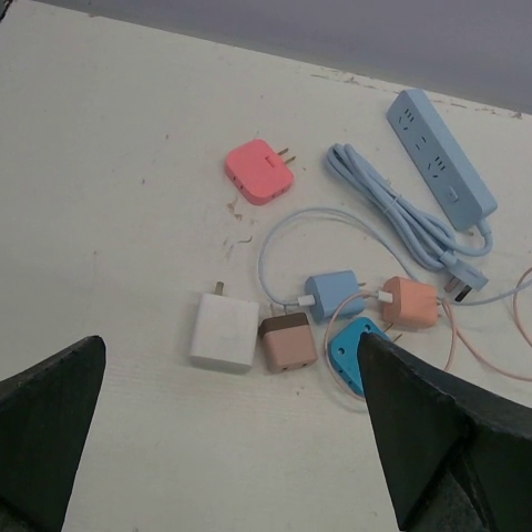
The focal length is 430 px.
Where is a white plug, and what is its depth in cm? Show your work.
Pixel: (223, 343)
Edges: (219, 369), (230, 299)
Size in pixels = √((230 - 219)² + (369 - 299)²) = 71 px
True size ≈ 5.9 cm
Distance from the camera = focal length × true size / size in pixels = 430 × 5.9 / 71 = 35.7 cm
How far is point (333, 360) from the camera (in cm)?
38.5
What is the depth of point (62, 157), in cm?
43.5
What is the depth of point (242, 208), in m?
0.444
